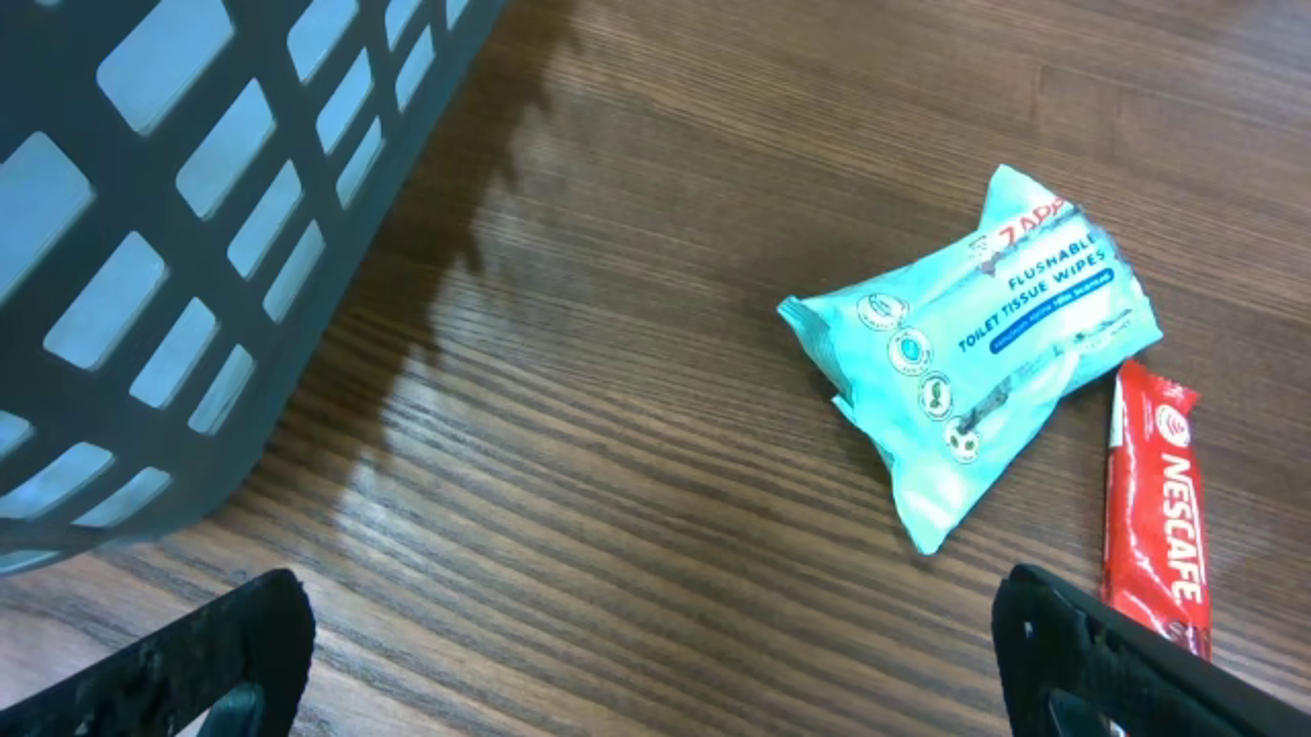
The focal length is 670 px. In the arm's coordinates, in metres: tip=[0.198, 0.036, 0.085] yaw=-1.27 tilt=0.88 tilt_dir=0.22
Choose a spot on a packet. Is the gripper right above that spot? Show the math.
Packet: at (957, 340)
Spot straight below the gripper: (616, 633)
Gap right in the picture ≈ 0.097 m
Gap up in the picture ≈ 0.081 m
Picture right, in the arm's axes = (cos(yaw), sin(yaw)) = (cos(-1.27), sin(-1.27)) = (0.296, -0.955)
Picture up, in the arm's axes = (-sin(yaw), cos(yaw)) = (0.955, 0.296)
Move = gap right × picture right + gap up × picture up = 0.097 × (0.296, -0.955) + 0.081 × (0.955, 0.296) = (0.106, -0.069) m
New position = tip + move = (0.198, 0.036) + (0.106, -0.069) = (0.304, -0.033) m
Length of the move = √(0.106² + (-0.069)²) = 0.126 m
Lined up (within 0.02 m)? 0.126 ≥ 0.02, so no
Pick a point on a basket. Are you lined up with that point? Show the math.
Basket: at (216, 121)
Spot straight below the gripper: (616, 633)
Gap right in the picture ≈ -0.078 m
Gap up in the picture ≈ 0.079 m
Picture right, in the arm's axes = (cos(yaw), sin(yaw)) = (cos(-1.27), sin(-1.27)) = (0.296, -0.955)
Picture up, in the arm's axes = (-sin(yaw), cos(yaw)) = (0.955, 0.296)
Move = gap right × picture right + gap up × picture up = -0.078 × (0.296, -0.955) + 0.079 × (0.955, 0.296) = (0.052, 0.098) m
New position = tip + move = (0.198, 0.036) + (0.052, 0.098) = (0.250, 0.134) m
Length of the move = √(0.052² + 0.098²) = 0.111 m
Lined up (within 0.02 m)? 0.111 ≥ 0.02, so no
